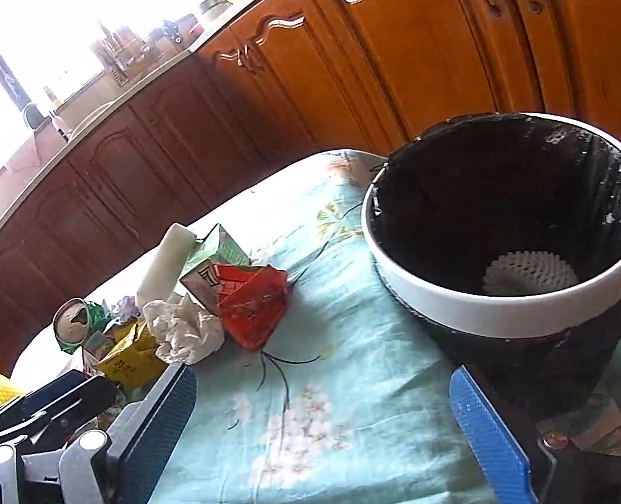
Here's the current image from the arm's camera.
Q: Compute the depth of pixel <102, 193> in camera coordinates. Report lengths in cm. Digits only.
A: 135.1
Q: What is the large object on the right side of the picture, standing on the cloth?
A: A black bin with a white rim
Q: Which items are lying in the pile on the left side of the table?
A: A can, crumpled tissue, a red wrapper, small boxes and a white cylindrical object
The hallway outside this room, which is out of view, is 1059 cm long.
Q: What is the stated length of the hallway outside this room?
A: 1059 cm
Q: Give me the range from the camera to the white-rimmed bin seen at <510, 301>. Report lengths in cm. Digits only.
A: 14.3
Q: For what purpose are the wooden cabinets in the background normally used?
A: They are normally used for storing kitchen items such as dishes and food.
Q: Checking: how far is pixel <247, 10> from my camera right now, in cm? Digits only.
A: 88.1
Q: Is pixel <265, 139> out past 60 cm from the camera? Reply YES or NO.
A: YES
